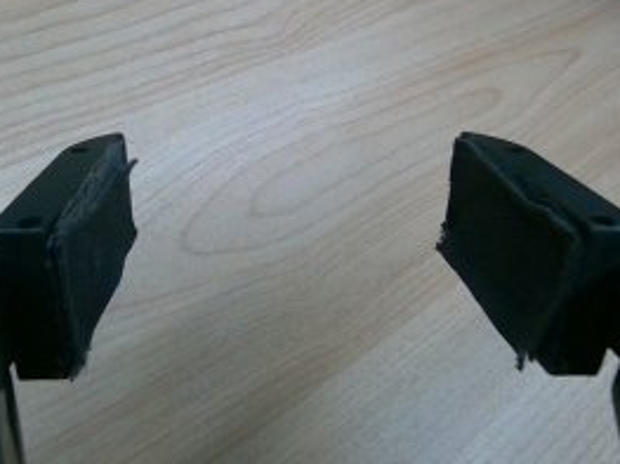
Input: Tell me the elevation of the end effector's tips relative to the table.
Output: about 0.04 m
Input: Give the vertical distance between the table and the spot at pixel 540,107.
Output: about 0.00 m
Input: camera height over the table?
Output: about 0.12 m
